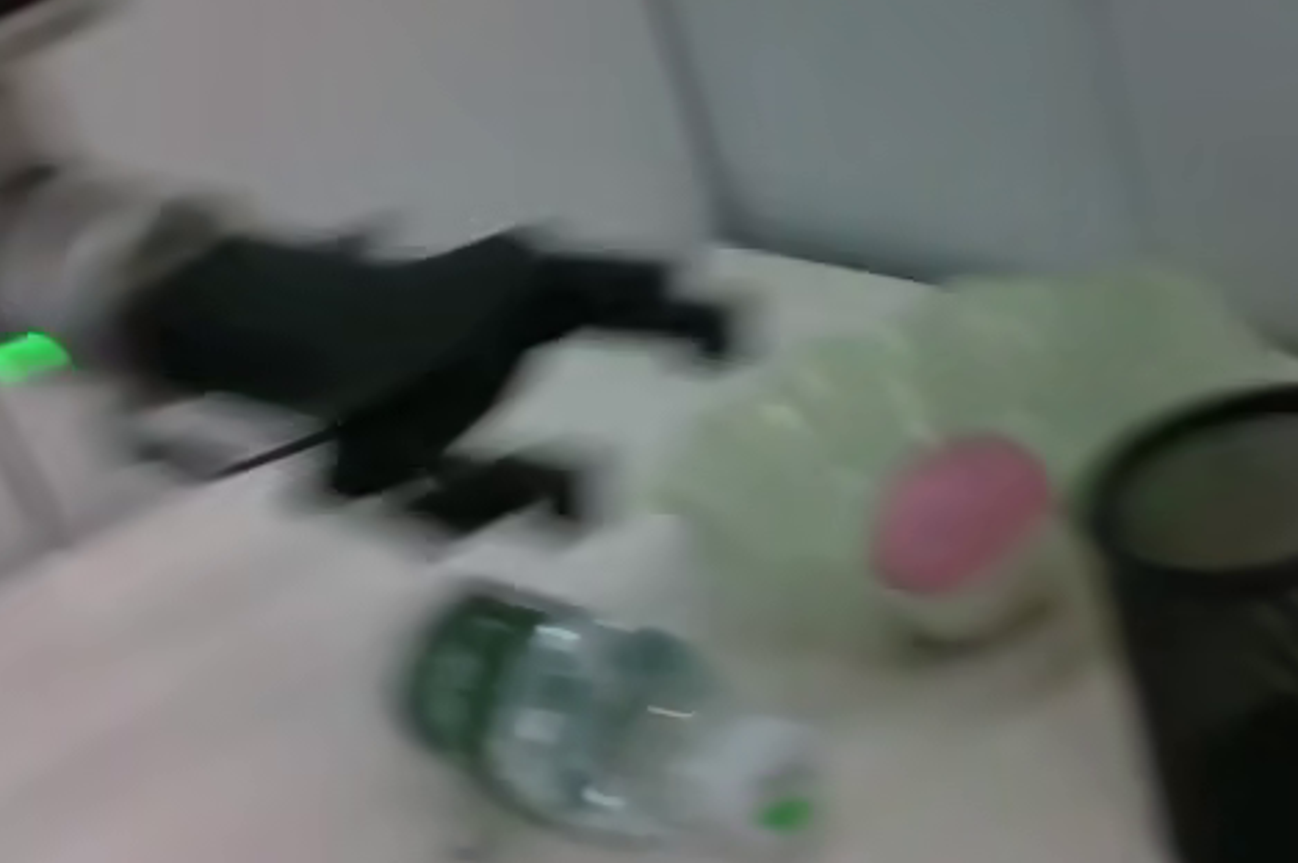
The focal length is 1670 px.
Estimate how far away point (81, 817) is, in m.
0.599
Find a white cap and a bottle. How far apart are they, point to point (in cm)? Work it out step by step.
White cap: at (754, 770), depth ≈ 44.5 cm
Bottle: at (601, 728), depth ≈ 48.0 cm
Gap in the image plane ≈ 4.6 cm
Depth gap = 48.0 - 44.5 = 3.5 cm
Distance = √(gap in the image plane² + depth gap²) = √(4.6² + 3.5²) = 5.8 cm
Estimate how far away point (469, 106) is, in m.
0.943
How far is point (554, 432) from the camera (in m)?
0.804
